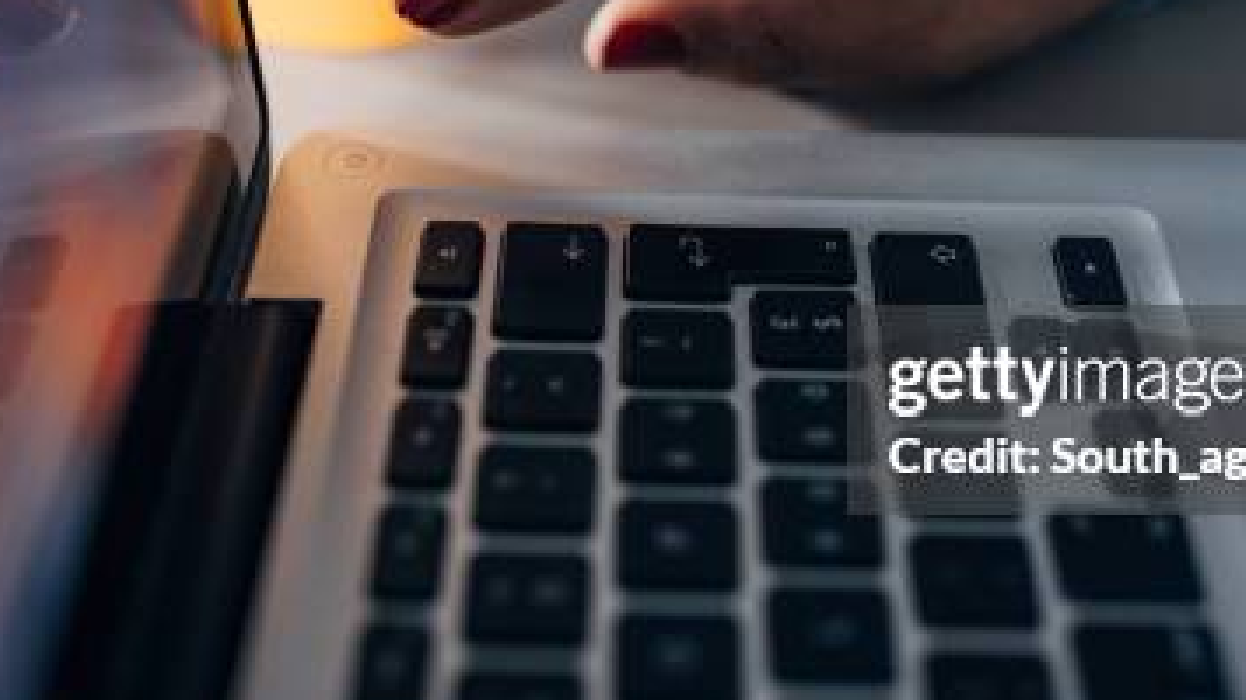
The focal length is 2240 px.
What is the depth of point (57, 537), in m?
0.287
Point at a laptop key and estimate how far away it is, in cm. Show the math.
Location: (733, 260)
Edge pixels: (628, 264), (852, 257)
Size in pixels = √((852 − 628)² + (264 − 257)²) = 224 px
Real size ≈ 3.2 cm
Depth = focal length × real size / size in pixels = 2240 × 3.2 / 224 = 32.0 cm
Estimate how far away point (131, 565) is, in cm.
28.5
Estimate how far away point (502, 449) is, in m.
0.293
